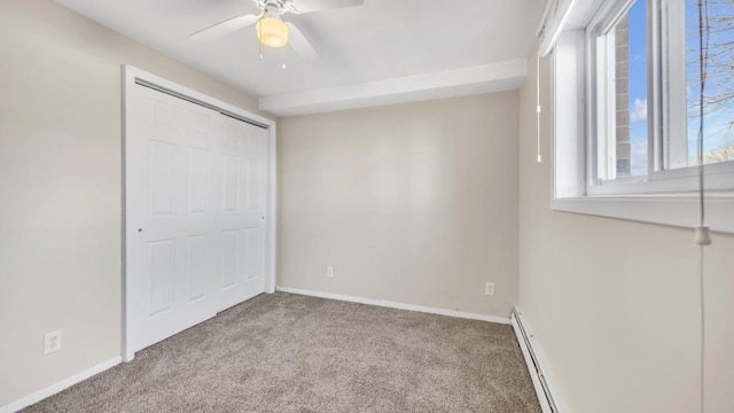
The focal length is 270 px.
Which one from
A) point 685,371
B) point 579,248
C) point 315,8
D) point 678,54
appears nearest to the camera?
point 685,371

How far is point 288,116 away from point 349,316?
2.42 metres

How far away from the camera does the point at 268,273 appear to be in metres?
3.29

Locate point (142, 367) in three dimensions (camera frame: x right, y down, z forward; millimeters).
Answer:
(-1520, 1092, 1830)

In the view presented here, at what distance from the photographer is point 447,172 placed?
2.70 m

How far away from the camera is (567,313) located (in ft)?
4.13

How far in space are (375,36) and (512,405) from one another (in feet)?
8.11

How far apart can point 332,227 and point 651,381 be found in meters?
2.72

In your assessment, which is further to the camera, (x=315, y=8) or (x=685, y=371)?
(x=315, y=8)

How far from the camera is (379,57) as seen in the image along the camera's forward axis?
221 centimetres

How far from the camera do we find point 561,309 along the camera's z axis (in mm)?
1338

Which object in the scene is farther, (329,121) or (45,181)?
(329,121)

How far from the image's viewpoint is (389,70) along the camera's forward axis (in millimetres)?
2426

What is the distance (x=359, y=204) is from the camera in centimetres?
303

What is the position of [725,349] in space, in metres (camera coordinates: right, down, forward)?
(0.63, 0.25, 0.47)

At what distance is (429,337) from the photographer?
2.24m

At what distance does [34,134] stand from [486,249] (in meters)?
3.30

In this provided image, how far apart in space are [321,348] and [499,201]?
2.01m

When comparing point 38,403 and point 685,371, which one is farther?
point 38,403

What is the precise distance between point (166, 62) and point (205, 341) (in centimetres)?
228

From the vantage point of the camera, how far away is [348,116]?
305cm

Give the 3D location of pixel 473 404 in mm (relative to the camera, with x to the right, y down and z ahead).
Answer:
(599, 1118, 1525)

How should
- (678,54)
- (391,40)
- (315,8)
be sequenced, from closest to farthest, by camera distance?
(678,54)
(315,8)
(391,40)
